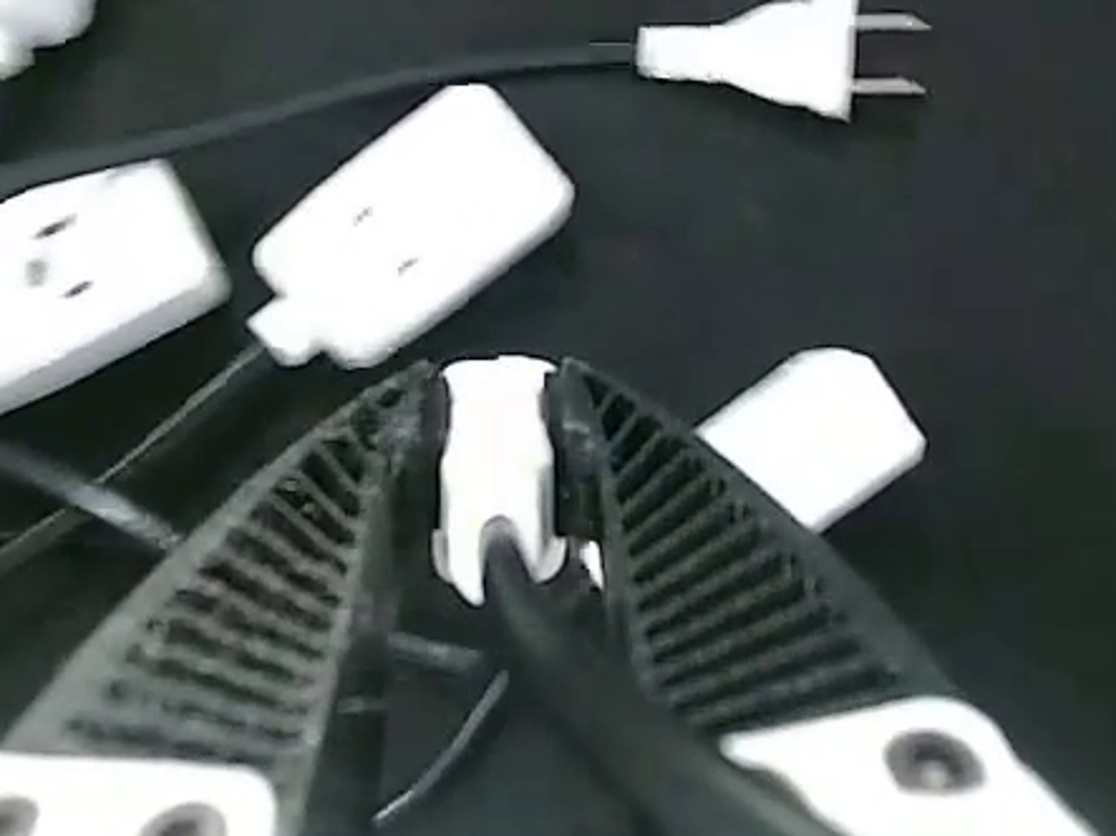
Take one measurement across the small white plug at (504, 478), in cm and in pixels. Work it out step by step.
True size ≈ 1.2 cm
Endpoints: (440, 484), (553, 474)
Size in pixels = √((553 − 440)² + (484 − 474)²) = 113 px
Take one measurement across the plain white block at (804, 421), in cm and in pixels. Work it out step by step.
True size ≈ 2.7 cm
Endpoints: (769, 373), (864, 503)
Size in pixels = √((864 − 769)² + (503 − 373)²) = 161 px
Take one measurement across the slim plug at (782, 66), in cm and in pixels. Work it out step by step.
True size ≈ 2.1 cm
Endpoints: (782, 1), (782, 104)
Size in pixels = 104 − 1 = 103 px
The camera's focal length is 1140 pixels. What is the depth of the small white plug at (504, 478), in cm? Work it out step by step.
Depth = focal length × true size ÷ size in pixels = 1140 × 1.2 ÷ 113 = 12.1 cm
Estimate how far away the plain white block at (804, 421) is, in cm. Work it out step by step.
Depth = focal length × true size ÷ size in pixels = 1140 × 2.7 ÷ 161 = 19.1 cm
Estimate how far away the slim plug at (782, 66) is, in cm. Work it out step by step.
Depth = focal length × true size ÷ size in pixels = 1140 × 2.1 ÷ 103 = 23.2 cm
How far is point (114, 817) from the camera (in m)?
0.073
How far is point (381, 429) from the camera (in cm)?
12.2
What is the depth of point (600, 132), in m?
0.227
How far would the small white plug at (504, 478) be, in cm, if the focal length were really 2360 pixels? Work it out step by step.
Depth = focal length × true size ÷ size in pixels = 2360 × 1.2 ÷ 113 = 25.1 cm
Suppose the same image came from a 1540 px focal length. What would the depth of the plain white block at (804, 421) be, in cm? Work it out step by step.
Depth = focal length × true size ÷ size in pixels = 1540 × 2.7 ÷ 161 = 25.8 cm
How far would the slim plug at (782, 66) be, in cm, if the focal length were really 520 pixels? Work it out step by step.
Depth = focal length × true size ÷ size in pixels = 520 × 2.1 ÷ 103 = 10.6 cm
